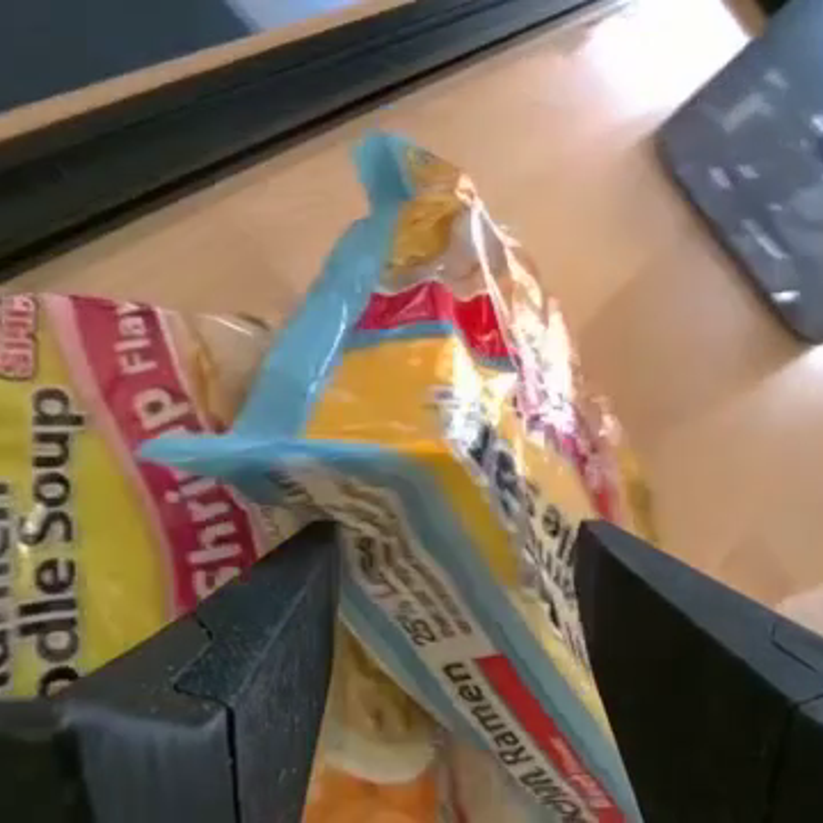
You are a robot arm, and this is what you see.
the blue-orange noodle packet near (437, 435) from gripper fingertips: 19 millimetres
